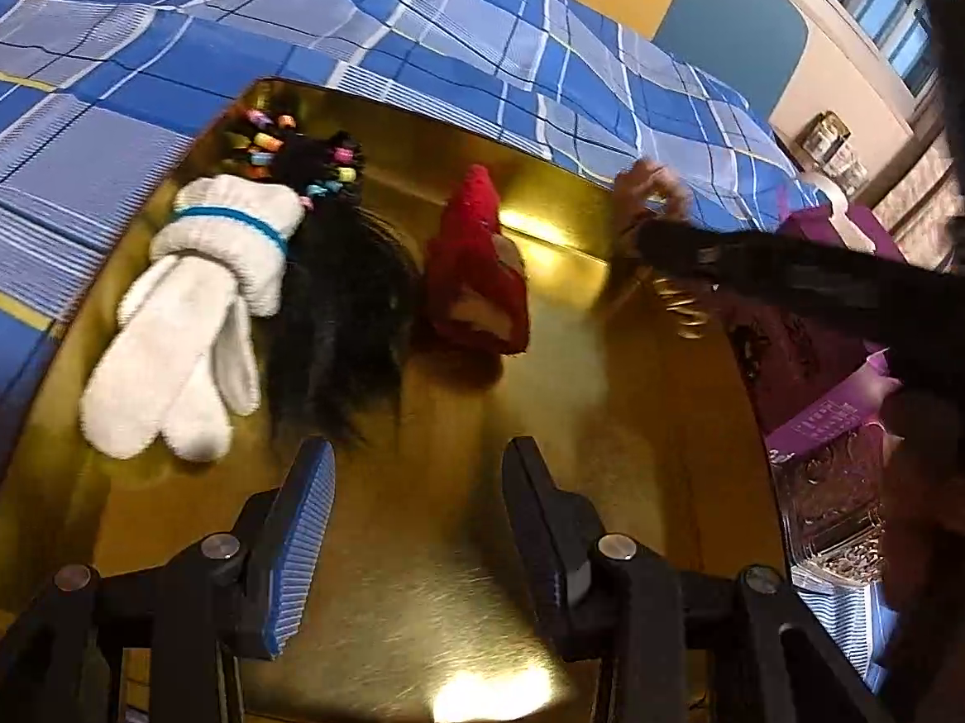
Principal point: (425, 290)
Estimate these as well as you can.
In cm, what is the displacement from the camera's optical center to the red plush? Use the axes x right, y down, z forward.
2.5, -0.5, 20.9
